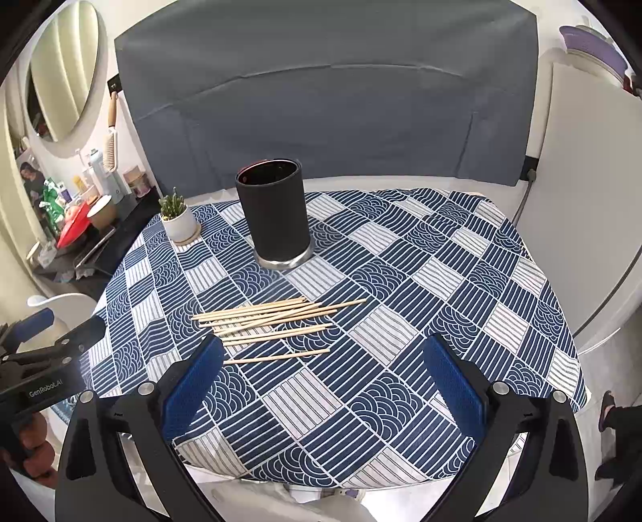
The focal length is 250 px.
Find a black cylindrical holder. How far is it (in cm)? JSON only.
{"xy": [271, 185], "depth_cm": 32.8}
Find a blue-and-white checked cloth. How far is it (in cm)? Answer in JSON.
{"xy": [357, 415], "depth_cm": 25.5}
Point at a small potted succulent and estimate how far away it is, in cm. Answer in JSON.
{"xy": [179, 221], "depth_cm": 47.5}
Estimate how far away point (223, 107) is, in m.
0.49
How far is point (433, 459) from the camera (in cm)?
19.9
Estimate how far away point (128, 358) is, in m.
0.32
